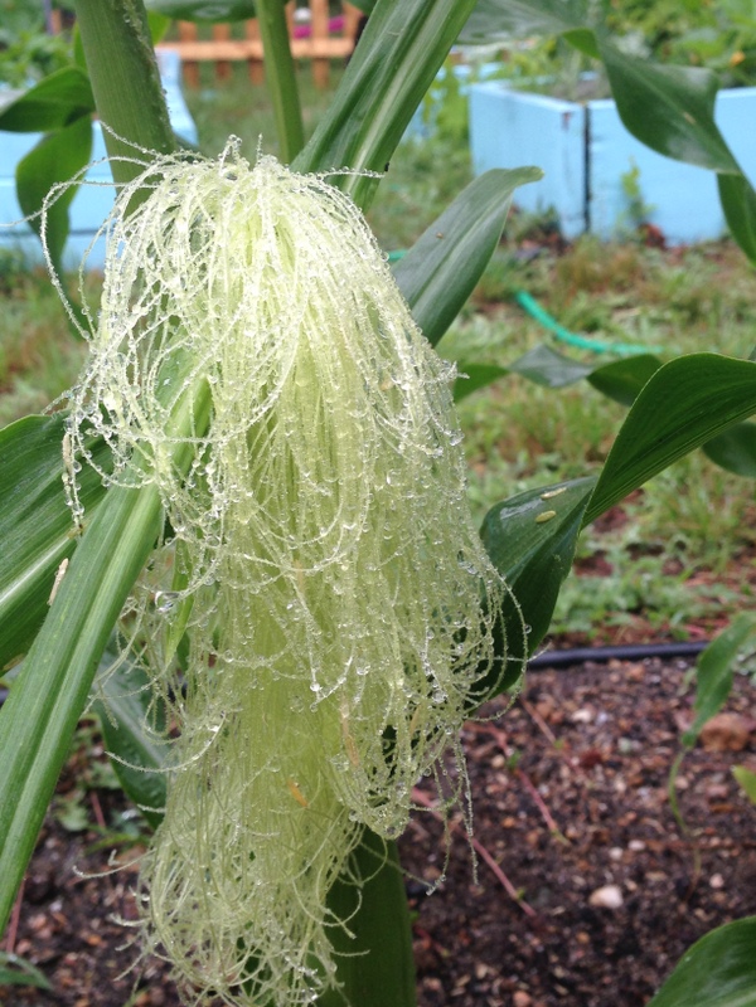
1. Depth estimate for the black irrigation tubing at <614, 655>, please.
60.7 inches.
2. Which of the point at <395, 71> and the point at <164, 490> is at the greater distance from the camera?
The point at <395, 71>.
3. How far away from the viewer does the point at <29, 614> sit?
32.2 inches.
4. Tell me the distance from the viewpoint to the point at <342, 509>.
32.2 inches.
